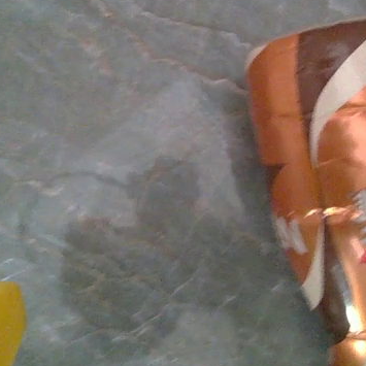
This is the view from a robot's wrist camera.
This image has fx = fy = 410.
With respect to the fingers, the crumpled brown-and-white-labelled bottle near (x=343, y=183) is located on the right.
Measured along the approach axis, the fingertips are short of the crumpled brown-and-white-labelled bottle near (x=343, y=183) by 43 mm.
